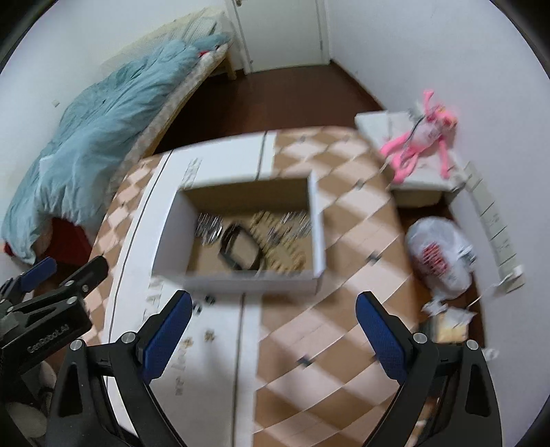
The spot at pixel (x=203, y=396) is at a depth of 189 mm.
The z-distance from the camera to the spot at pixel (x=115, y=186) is 464 mm.
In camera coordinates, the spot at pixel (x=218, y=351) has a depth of 217 mm.
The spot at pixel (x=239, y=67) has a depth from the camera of 1762 mm.
